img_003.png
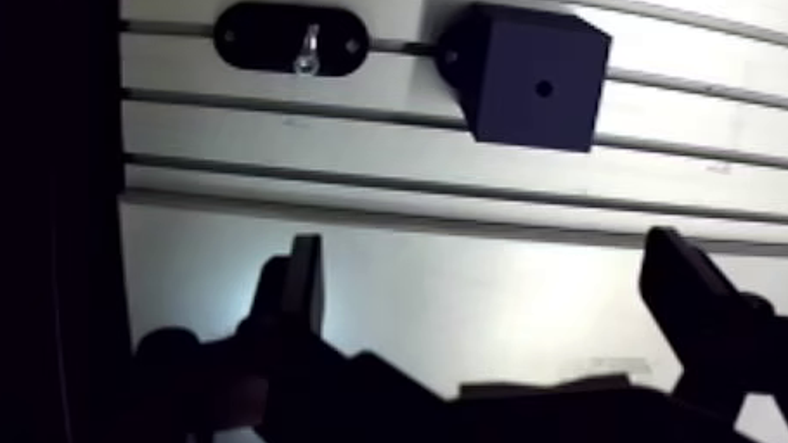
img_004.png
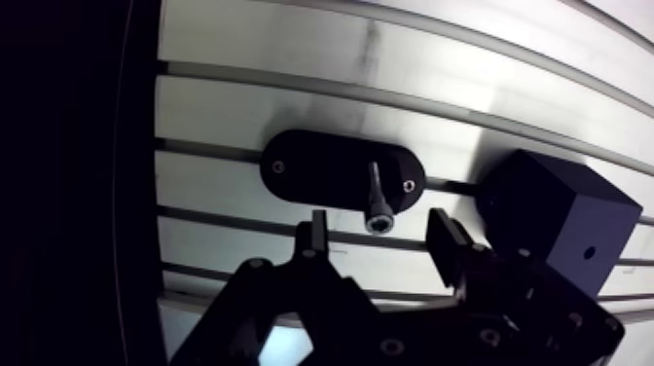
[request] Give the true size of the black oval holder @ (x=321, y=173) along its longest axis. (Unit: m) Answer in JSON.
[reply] {"value_m": 0.105}
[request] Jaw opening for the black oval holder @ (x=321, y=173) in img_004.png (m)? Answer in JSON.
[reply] {"value_m": 0.043}
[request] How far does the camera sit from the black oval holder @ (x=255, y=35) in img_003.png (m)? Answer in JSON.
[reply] {"value_m": 0.428}
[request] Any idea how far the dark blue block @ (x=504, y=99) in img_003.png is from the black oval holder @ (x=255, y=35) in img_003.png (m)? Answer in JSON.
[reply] {"value_m": 0.167}
